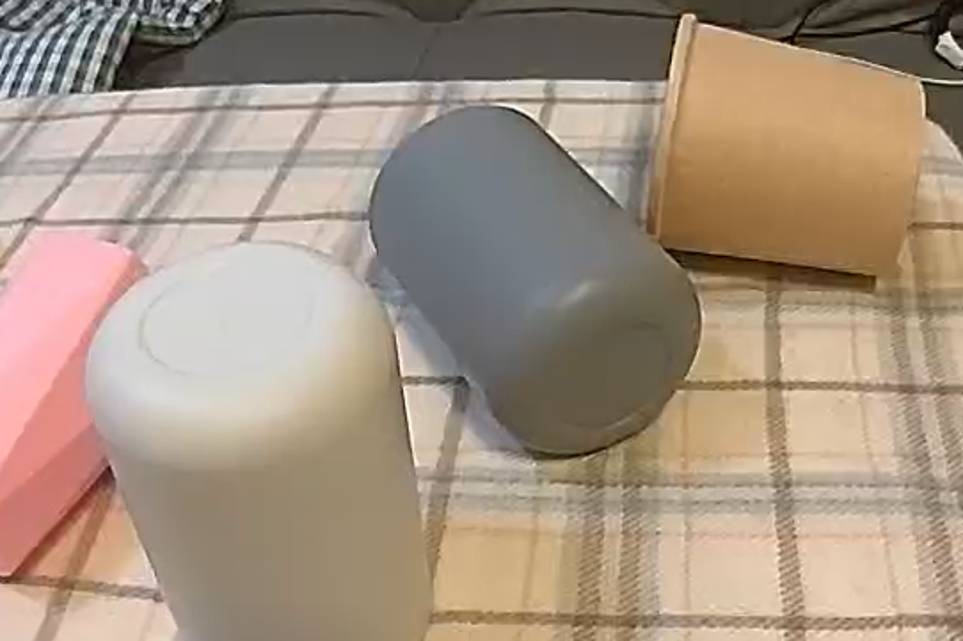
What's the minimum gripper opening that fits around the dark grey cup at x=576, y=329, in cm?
~6.5 centimeters
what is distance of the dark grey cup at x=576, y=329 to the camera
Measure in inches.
~11.5 inches
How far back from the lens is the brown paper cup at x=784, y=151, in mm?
~343 millimeters
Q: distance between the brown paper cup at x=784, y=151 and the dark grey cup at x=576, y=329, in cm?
~10.8 centimeters
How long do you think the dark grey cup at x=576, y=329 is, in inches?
~4.6 inches
